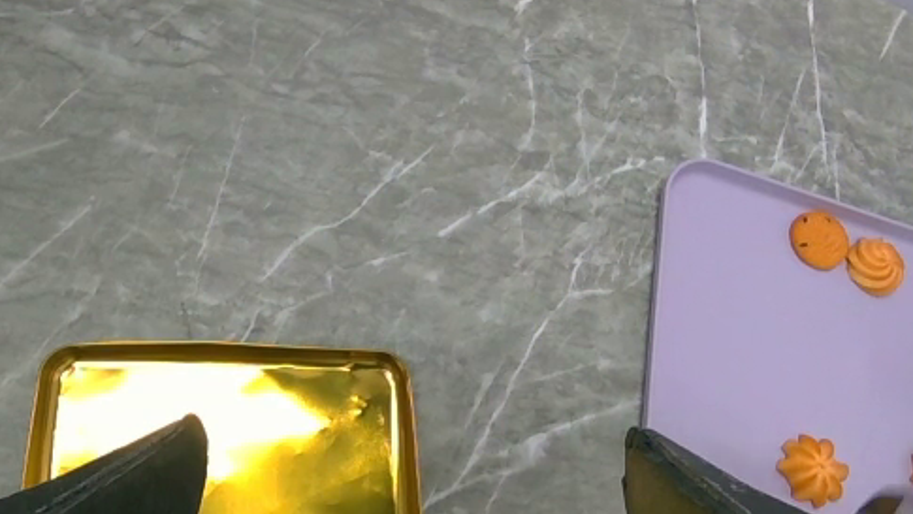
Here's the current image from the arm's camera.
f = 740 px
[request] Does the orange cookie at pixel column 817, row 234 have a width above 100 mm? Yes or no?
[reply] No
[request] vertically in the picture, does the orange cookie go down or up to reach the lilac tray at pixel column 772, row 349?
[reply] down
